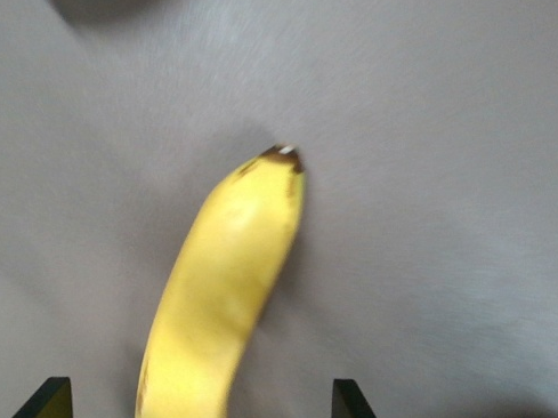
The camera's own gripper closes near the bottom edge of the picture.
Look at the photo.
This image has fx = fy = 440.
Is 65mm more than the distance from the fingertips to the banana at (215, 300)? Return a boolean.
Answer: true
